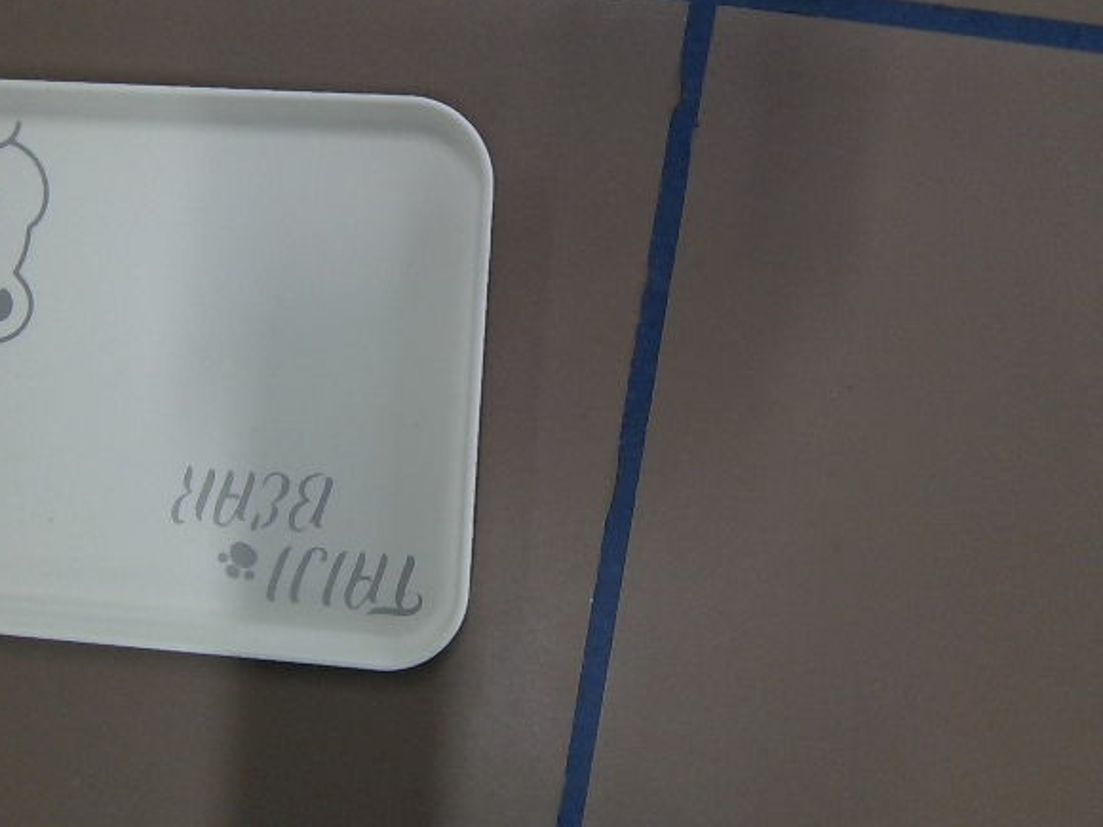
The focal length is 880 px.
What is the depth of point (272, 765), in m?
0.361
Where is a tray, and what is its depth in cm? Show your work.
Position in the image: (187, 312)
Edges: (169, 648), (191, 90)
Apparent size = sqrt((191 - 169)^2 + (648 - 90)^2) = 558 px
True size ≈ 22.3 cm
Distance from the camera = focal length * true size / apparent size = 880 * 22.3 / 558 = 35.2 cm
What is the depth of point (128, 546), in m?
0.359
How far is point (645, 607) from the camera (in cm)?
34.7
